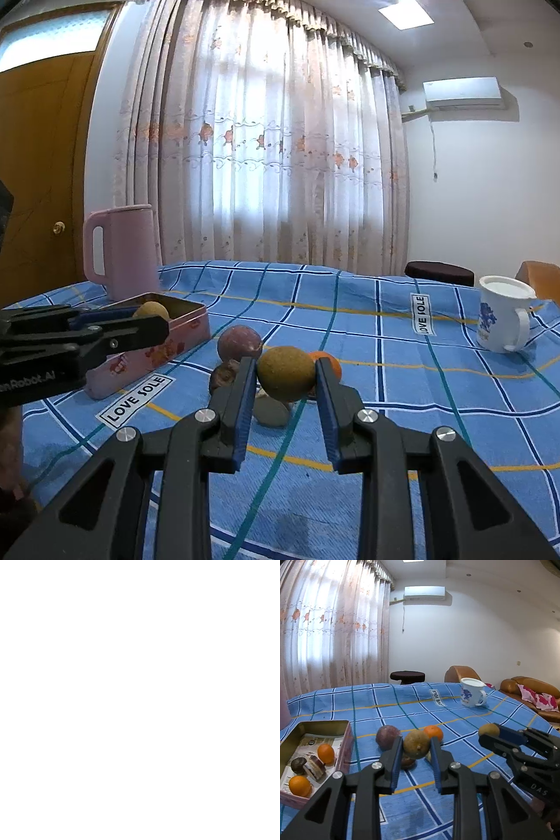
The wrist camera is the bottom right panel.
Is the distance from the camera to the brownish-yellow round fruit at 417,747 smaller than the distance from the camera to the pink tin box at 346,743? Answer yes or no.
yes
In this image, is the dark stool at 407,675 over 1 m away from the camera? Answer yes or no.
yes
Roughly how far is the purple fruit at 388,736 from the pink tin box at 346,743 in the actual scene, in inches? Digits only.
3.2
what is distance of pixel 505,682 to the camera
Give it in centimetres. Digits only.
225.1
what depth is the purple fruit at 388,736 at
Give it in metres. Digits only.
0.232
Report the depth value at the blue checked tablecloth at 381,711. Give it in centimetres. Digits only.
41.1
